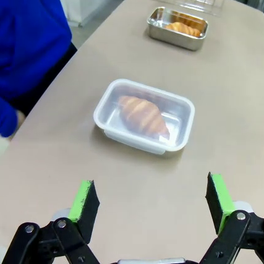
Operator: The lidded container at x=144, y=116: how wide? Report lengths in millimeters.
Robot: about 133 mm
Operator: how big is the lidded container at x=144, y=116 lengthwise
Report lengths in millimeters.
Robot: about 197 mm
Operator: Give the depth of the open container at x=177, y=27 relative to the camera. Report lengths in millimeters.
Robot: about 660 mm
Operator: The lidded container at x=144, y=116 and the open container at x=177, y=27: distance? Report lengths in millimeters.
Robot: about 352 mm
